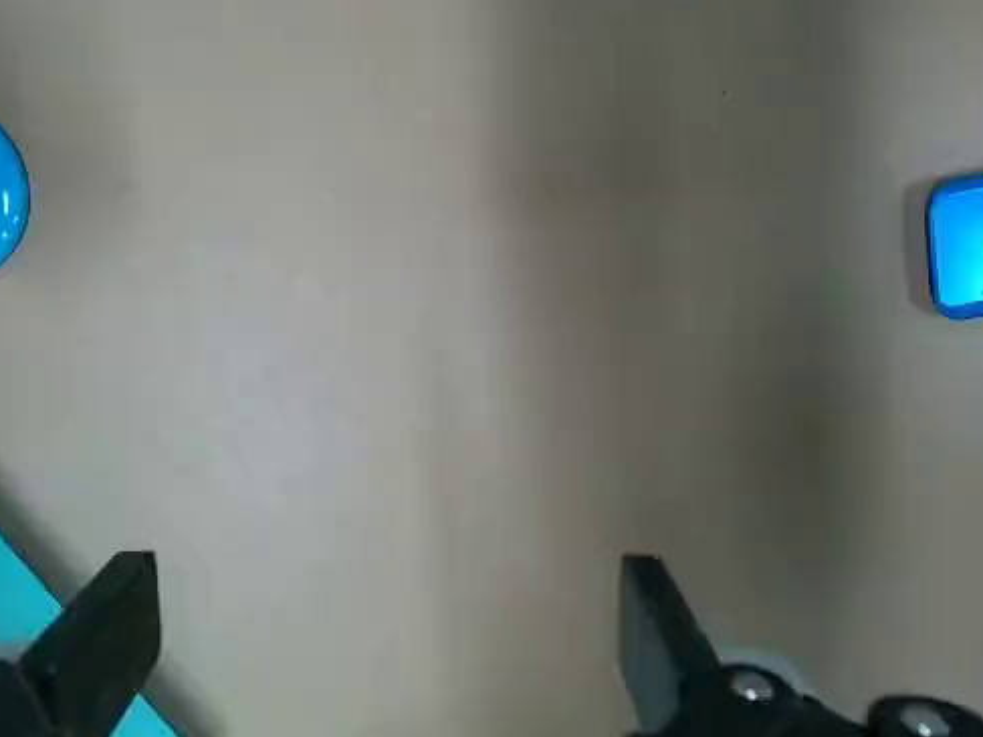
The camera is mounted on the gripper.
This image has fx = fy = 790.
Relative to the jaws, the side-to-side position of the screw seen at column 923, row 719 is 0.065 metres right.
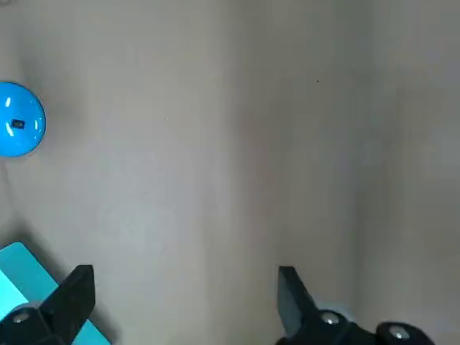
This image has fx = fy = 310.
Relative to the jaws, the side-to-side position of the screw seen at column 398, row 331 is 0.065 metres right.
